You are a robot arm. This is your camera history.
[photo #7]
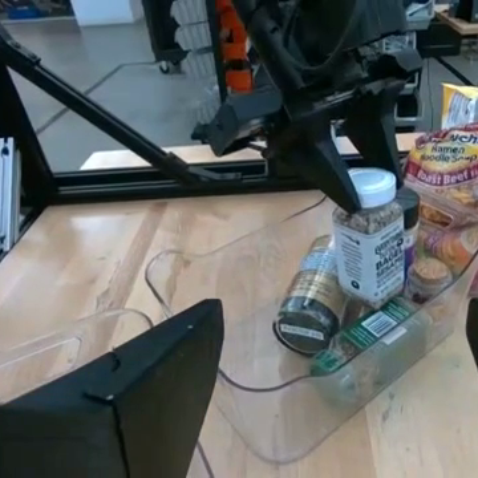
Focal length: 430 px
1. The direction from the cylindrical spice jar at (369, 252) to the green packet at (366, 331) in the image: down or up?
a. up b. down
b.
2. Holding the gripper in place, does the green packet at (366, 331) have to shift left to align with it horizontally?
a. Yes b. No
a.
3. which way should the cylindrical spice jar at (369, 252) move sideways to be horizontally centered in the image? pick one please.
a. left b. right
a.
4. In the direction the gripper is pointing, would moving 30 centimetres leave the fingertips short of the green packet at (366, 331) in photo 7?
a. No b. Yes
a.
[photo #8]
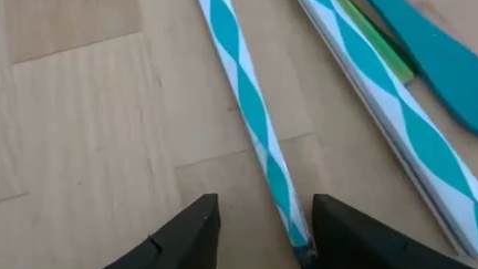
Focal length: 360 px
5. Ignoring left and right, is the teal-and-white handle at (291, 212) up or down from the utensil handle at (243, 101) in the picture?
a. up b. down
b.
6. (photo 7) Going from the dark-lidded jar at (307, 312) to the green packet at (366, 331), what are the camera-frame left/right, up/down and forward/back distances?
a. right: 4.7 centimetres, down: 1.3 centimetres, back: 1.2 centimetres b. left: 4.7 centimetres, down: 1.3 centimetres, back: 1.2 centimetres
a.
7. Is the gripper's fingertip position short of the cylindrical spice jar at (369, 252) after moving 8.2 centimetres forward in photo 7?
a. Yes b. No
a.
